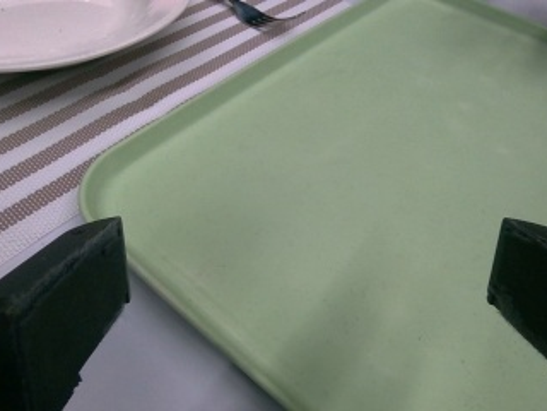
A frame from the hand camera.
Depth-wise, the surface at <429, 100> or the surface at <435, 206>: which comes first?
the surface at <435, 206>

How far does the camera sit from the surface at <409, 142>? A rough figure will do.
23 cm

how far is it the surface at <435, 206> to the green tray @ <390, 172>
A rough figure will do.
3 cm

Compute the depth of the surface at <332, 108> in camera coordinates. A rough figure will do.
24 cm

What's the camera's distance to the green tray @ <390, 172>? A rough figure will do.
21 cm

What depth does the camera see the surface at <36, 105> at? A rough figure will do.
22 cm

